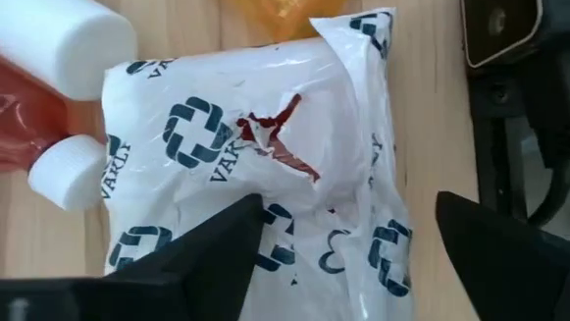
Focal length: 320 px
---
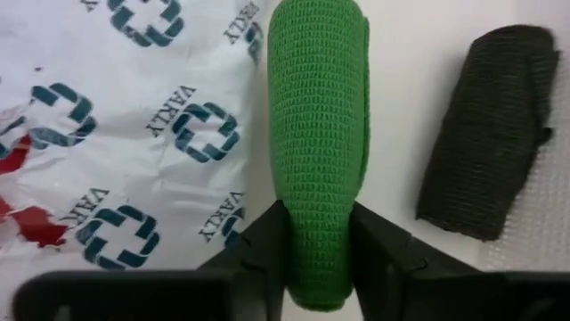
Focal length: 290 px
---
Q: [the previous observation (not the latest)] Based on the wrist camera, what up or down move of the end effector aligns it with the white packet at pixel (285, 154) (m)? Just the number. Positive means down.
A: -0.024
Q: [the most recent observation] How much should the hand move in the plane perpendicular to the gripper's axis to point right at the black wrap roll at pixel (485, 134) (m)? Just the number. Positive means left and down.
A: -0.086, -0.019
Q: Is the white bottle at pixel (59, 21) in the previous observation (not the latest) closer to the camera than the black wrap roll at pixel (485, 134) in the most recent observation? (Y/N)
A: Y.
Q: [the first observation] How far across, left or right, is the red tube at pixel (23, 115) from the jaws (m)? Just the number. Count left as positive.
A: 0.123
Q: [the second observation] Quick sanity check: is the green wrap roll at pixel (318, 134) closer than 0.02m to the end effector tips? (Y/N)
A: N.
